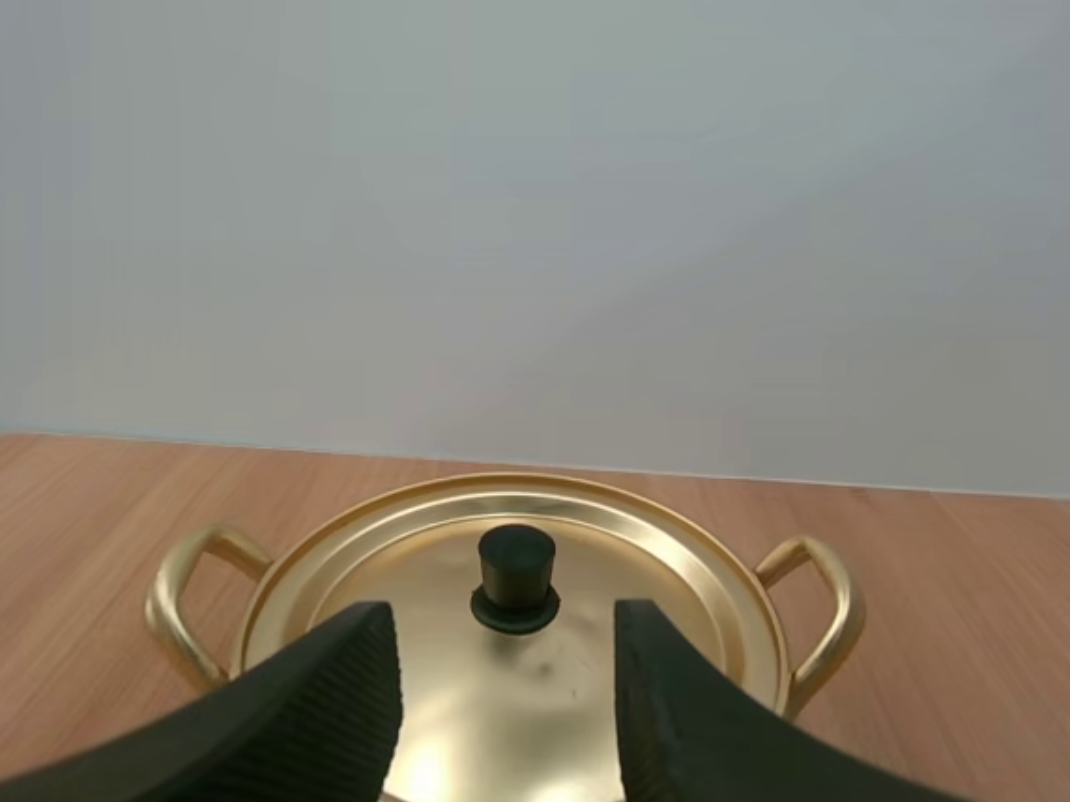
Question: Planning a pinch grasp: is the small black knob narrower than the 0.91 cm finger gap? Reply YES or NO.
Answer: NO

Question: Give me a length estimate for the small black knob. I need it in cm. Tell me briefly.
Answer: Around 3.2 cm long.

